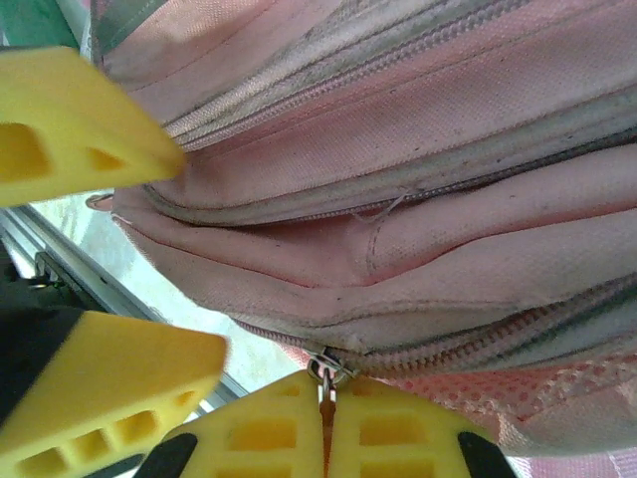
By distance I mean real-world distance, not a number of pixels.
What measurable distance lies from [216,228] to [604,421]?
102 mm

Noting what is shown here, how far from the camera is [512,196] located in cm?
7.5

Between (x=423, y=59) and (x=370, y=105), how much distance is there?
0.016 meters

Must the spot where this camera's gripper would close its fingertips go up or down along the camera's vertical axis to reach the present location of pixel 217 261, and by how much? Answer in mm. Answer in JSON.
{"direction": "up", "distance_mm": 30}

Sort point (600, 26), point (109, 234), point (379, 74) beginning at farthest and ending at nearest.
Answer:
point (109, 234) > point (379, 74) > point (600, 26)

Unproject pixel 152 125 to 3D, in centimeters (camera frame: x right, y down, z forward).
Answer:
(-3.7, -2.6, 8.6)

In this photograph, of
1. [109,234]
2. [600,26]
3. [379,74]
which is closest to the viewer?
[600,26]

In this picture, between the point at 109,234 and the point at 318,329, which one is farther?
the point at 109,234

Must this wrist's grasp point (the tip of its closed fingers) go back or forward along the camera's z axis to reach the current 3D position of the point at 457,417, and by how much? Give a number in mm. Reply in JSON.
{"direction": "back", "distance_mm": 25}

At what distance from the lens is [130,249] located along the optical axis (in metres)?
0.330

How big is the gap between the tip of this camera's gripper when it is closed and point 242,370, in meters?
0.172

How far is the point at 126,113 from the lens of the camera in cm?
8.3

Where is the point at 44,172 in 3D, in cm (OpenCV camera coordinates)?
(-5.3, -1.4, 7.5)

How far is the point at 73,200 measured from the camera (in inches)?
15.77

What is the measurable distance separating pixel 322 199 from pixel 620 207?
61 millimetres

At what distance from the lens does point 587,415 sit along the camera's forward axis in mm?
80

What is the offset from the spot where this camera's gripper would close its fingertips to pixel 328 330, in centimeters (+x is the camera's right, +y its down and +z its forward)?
(0.2, -1.6, -0.8)

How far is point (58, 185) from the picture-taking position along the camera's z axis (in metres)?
0.078

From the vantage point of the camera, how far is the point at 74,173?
78 millimetres

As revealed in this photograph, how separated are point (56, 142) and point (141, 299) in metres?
0.280

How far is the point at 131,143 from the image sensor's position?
79mm

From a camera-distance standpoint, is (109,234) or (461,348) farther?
(109,234)

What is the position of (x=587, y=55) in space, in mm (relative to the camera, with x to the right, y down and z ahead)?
(46, -32, 67)

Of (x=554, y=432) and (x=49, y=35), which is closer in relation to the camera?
(x=554, y=432)

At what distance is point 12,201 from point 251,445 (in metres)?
0.066

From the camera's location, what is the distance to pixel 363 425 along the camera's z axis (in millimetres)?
70

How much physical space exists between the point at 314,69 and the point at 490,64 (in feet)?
0.124
